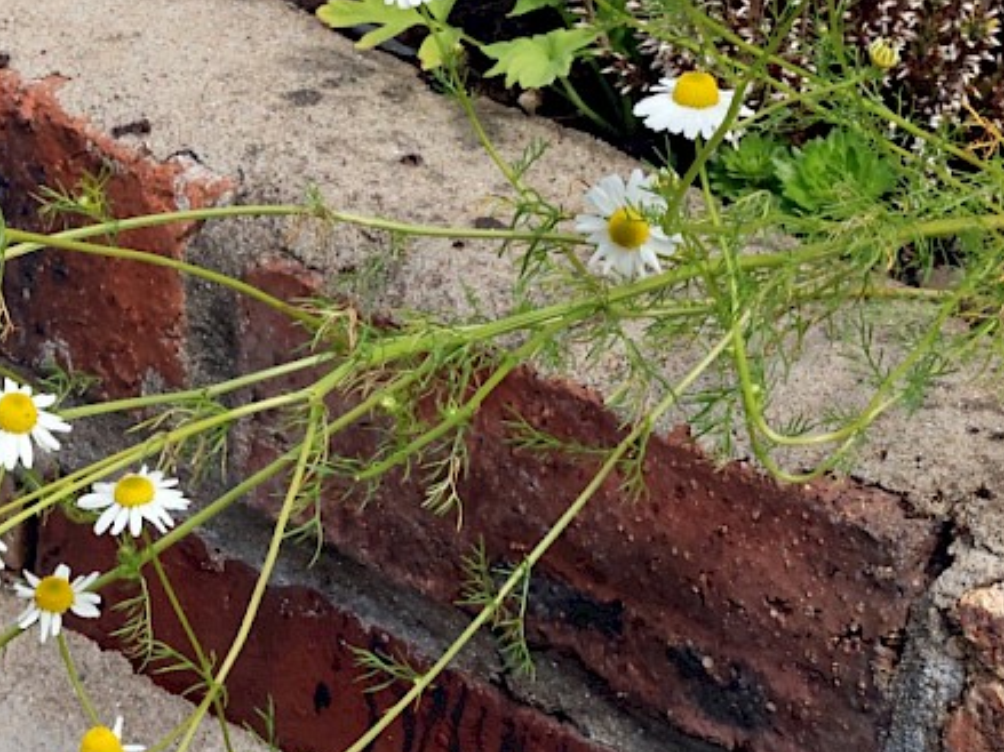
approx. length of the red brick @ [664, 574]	20 centimeters.
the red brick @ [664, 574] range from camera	96 centimeters.
